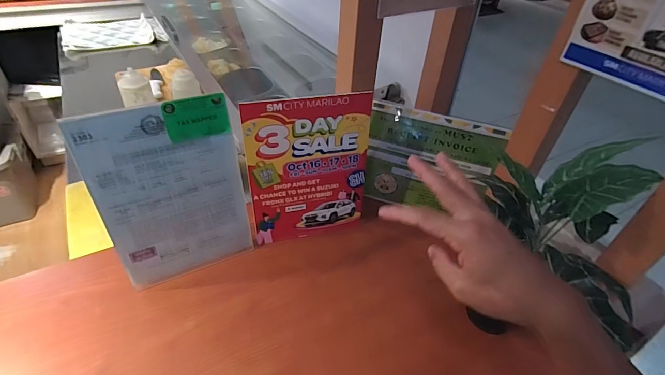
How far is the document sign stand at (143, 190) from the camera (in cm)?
57.4
